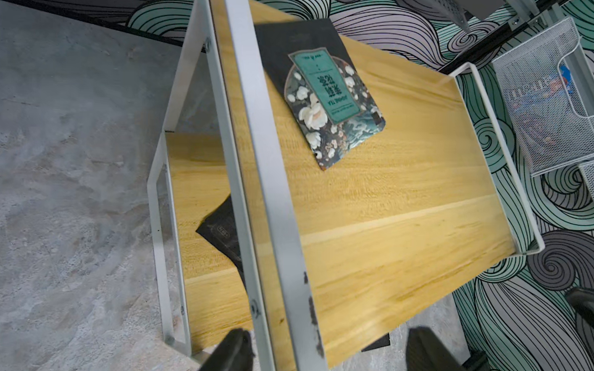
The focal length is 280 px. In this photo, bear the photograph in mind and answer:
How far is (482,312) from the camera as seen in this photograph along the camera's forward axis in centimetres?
73.8

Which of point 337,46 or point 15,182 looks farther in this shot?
point 15,182

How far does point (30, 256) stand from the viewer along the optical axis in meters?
0.355

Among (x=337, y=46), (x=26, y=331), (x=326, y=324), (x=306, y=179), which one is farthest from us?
(x=26, y=331)

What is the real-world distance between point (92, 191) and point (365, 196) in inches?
14.89

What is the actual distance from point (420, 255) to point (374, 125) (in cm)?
9.2

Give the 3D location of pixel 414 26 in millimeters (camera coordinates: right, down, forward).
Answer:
(276, -347, 625)

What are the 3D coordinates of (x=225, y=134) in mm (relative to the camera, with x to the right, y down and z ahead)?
(-36, -24, 149)

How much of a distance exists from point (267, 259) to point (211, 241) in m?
0.174

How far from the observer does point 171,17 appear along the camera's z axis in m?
0.508

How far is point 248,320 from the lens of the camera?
0.952 ft

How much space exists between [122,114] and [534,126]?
78.3cm

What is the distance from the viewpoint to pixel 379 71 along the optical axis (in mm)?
233

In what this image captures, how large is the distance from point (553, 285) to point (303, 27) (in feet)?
2.621

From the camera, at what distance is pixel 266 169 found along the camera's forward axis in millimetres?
118

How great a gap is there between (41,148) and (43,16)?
0.612ft

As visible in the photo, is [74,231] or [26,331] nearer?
[26,331]

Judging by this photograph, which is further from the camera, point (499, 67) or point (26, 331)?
point (499, 67)

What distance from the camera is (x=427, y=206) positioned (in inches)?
8.40

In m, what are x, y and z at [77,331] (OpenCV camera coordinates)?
(-0.246, 0.154, 0.355)

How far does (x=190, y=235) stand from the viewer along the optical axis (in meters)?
0.287

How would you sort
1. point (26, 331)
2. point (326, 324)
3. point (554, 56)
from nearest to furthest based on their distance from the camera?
point (326, 324), point (26, 331), point (554, 56)

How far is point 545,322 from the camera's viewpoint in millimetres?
618
